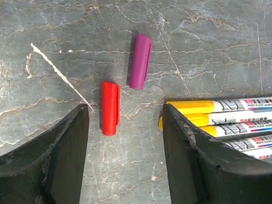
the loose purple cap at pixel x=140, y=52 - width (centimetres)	1.3
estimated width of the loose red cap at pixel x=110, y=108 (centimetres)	1.4
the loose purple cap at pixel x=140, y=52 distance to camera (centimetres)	20.3
